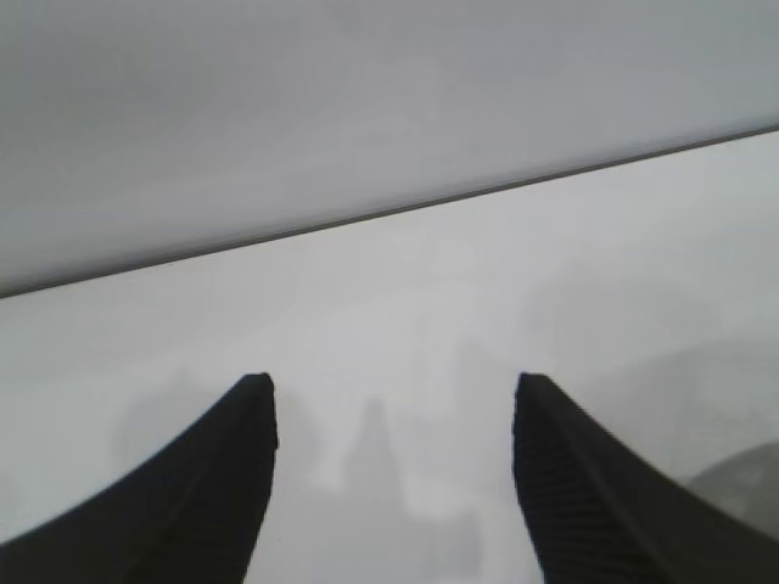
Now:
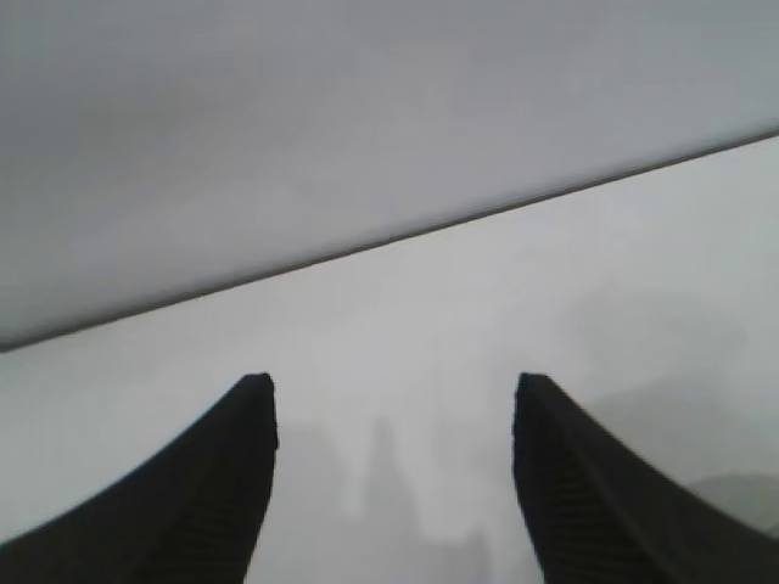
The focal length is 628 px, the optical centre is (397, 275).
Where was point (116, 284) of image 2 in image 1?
[92, 242]
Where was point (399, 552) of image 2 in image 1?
[380, 542]
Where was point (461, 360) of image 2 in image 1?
[456, 345]
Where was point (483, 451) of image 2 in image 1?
[473, 441]
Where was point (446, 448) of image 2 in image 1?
[434, 435]
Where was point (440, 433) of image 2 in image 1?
[428, 420]
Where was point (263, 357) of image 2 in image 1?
[247, 329]
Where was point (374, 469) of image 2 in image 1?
[358, 453]
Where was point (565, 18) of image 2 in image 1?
out of view
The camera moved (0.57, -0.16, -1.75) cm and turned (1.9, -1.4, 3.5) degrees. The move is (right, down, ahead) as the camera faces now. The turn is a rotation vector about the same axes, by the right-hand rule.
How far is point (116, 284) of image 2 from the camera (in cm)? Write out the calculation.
Match in image 1: (92, 242)
Lens distortion: small
Corrected for the turn = (92, 242) rotated by (-1.9, 1.4, -3.5) degrees = (110, 281)
Shift in x = 110 - 116 = -6 px, too small to triangulate
Depth by eye ~ 31.3 cm
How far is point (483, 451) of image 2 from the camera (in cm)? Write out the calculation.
Match in image 1: (473, 441)
Lens distortion: small
Corrected for the turn = (473, 441) rotated by (-1.9, 1.4, -3.5) degrees = (500, 459)
Shift in x = 500 - 483 = 17 px
Pixels from centre = 500 - 397 = 103 px
Depth = (focal length * move right - pixels from centre * move ahead) / shift = (628 * 0.57 - 103 * (-1.75)) / 17 = (357.96 - (-180.25)) / 17 = 538.21 / 17 = 31.7 cm
